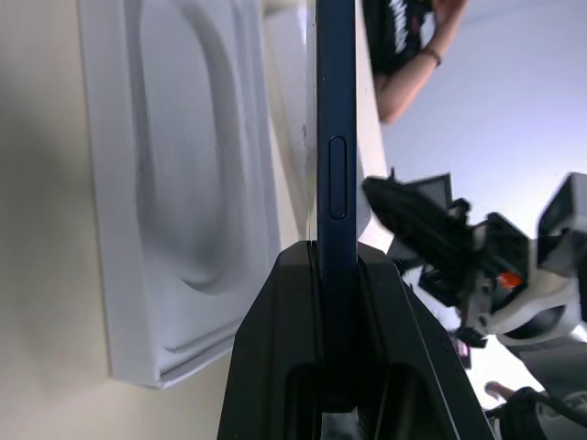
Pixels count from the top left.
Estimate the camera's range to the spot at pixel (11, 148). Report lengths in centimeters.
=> 9.9 cm
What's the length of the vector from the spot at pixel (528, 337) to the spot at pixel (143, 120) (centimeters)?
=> 24.7 cm
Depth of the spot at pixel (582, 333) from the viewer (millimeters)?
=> 222 mm
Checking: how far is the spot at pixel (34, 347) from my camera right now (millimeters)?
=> 103 mm
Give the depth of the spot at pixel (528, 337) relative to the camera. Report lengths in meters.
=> 0.222 m
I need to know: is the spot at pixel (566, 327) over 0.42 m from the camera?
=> No
